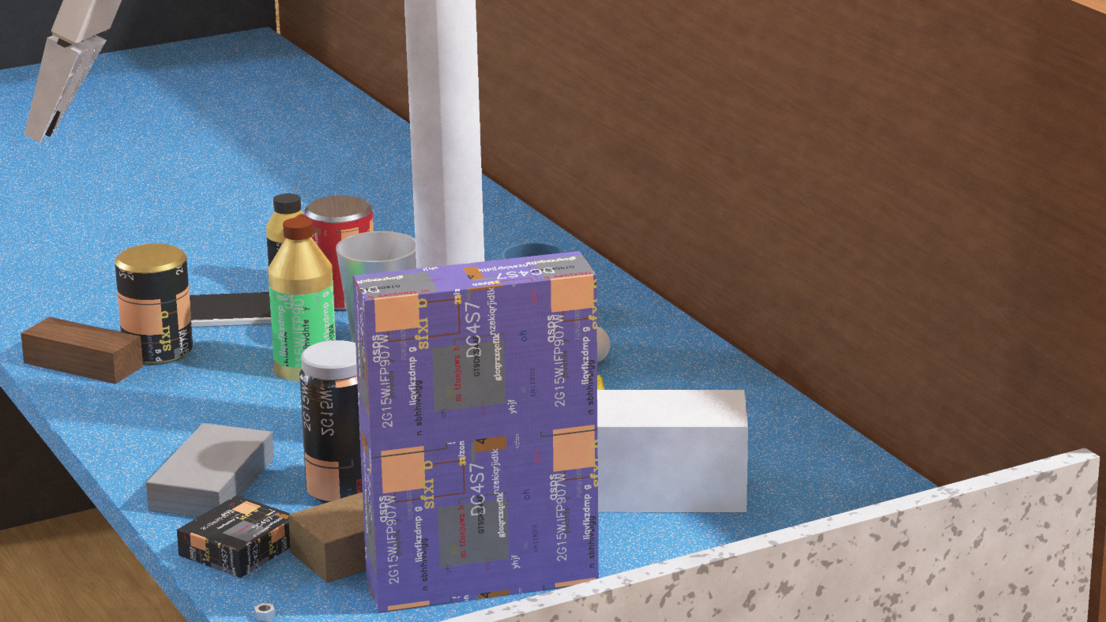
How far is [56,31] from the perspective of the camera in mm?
2436

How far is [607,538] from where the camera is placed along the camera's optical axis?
2.403 meters

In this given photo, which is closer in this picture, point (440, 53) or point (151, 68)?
point (440, 53)

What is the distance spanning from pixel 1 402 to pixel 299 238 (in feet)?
4.338

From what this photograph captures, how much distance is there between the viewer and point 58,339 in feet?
9.000

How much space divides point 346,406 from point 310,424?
4.0 centimetres

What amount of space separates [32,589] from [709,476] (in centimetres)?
162.5

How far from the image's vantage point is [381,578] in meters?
2.271

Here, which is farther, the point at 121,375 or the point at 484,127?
the point at 484,127

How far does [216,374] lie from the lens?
2.742 m

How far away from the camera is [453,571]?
228.6cm

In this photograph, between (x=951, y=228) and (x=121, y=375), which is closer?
(x=951, y=228)

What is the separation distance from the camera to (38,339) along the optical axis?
2752 mm

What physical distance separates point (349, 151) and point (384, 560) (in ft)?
3.868

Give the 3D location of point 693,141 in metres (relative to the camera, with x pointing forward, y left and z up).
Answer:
(2.834, -0.150, 0.181)

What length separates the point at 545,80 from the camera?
3.126 m

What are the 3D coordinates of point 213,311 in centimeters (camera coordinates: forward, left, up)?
(287.3, 36.8, 0.0)

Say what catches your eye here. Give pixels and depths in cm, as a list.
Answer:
- bottle (299,297): 268.7 cm
- box (478,429): 223.9 cm
